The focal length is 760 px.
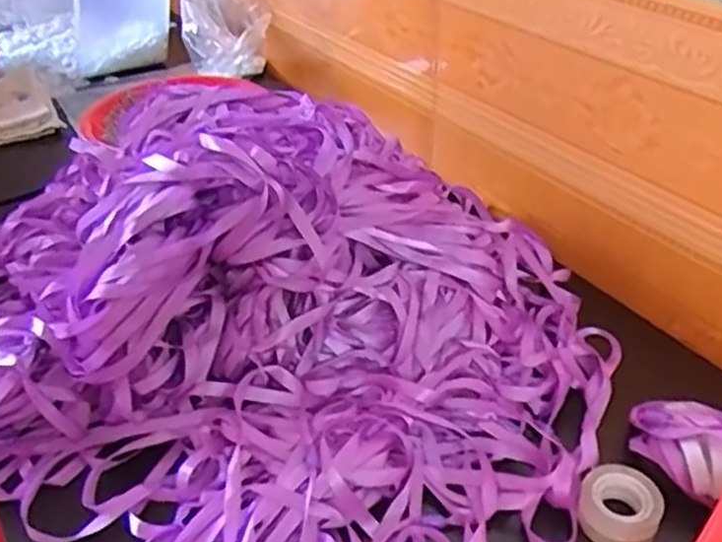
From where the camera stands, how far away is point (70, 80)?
3.656ft

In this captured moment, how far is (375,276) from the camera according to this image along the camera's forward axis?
1.837 feet

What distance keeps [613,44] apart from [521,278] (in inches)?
7.96

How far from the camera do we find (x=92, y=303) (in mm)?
507

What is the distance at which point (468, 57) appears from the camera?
749 mm

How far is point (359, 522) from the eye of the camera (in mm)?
478

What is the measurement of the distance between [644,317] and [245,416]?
1.175 ft

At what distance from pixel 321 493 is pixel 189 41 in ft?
2.654

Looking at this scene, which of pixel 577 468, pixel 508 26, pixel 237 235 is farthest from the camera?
pixel 508 26

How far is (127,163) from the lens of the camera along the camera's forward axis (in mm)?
618

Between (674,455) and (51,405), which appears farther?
(51,405)

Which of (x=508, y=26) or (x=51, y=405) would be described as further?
(x=508, y=26)

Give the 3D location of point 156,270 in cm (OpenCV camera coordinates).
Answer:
(-13.8, 0.0, 50.7)

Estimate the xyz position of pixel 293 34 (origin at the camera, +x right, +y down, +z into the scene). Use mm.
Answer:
(-99, -345, 1094)

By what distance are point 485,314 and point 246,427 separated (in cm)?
19.5

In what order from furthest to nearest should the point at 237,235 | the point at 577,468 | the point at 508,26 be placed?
the point at 508,26, the point at 237,235, the point at 577,468

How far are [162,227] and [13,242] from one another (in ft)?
0.695

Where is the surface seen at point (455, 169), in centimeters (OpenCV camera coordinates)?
(10.3, -11.2, 82.7)

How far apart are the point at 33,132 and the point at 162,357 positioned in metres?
0.633

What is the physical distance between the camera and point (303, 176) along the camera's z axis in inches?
22.55

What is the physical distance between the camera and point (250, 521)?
1.532 ft

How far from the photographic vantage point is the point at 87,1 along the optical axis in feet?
3.454
